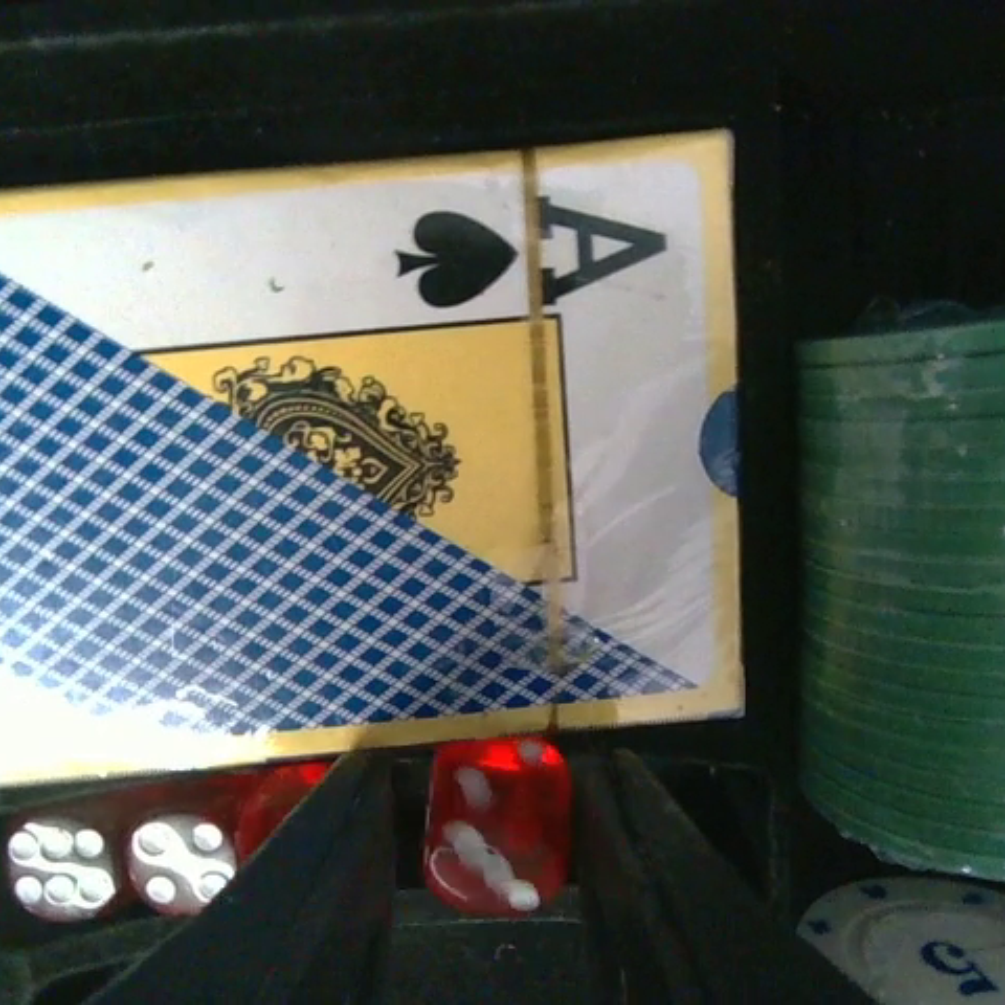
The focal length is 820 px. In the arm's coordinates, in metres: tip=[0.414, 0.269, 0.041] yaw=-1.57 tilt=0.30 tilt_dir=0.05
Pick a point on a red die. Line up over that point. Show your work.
Red die: at (501, 794)
Going straight down, the gripper lands at: (485, 792)
Offset right in the image ≈ 0.002 m
Offset up in the image ≈ 0.001 m
Image right, in the arm's axes = (cos(yaw), sin(yaw)) = (cos(-1.57), sin(-1.57)) = (0.001, -1.000)
Image up, in the arm's axes = (-sin(yaw), cos(yaw)) = (1.000, 0.001)
Move = offset right × image right + offset up × image up = 0.002 × (0.001, -1.000) + 0.001 × (1.000, 0.001) = (0.001, -0.002) m
Target = tip + move = (0.414, 0.269) + (0.001, -0.002) = (0.415, 0.267) m
Length of the move = √(0.001² + (-0.002)²) = 0.002 m
Lined up to begin with (within 0.02 m)? 0.002 < 0.02, so yes
